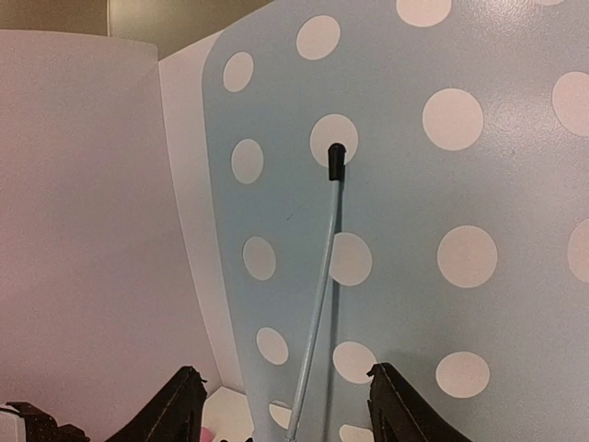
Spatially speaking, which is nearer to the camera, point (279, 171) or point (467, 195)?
point (467, 195)

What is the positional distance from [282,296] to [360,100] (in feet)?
0.275

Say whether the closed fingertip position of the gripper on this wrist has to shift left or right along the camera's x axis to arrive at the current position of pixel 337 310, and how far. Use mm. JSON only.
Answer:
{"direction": "right", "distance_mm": 19}

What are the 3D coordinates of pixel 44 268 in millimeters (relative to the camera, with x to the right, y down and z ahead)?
(-446, 86, 457)

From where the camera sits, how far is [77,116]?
1.678 feet

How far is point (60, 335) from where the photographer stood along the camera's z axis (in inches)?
18.53

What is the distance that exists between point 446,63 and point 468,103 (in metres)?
0.015

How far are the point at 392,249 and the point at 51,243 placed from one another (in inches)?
23.70

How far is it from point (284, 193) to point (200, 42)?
0.643 m

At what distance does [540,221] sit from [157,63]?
0.828m

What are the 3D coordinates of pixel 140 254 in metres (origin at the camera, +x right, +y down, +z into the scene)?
(-0.331, 0.074, 0.656)

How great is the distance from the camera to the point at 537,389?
0.235ft

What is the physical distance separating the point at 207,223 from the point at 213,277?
138mm

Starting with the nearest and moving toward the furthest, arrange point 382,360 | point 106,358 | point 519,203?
point 519,203 < point 382,360 < point 106,358

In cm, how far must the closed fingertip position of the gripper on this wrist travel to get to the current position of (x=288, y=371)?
4.7

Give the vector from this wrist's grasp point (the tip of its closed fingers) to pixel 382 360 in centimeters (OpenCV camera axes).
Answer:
(3.6, 0.0, 1.3)

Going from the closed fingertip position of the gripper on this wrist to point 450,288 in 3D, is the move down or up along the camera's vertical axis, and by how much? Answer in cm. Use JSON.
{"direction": "up", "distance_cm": 3.1}

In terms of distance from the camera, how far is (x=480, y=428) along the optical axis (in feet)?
0.276

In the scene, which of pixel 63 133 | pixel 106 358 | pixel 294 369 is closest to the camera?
pixel 294 369

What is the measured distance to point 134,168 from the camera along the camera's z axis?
2.112 feet

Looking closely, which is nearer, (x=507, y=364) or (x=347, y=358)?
(x=507, y=364)

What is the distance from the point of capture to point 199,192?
0.710 m

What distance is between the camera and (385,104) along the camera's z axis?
9.7 cm

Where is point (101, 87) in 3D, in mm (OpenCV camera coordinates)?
(-397, -286, 553)

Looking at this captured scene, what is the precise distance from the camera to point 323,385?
0.126 meters

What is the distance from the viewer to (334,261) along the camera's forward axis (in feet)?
0.376

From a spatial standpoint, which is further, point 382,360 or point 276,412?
point 276,412
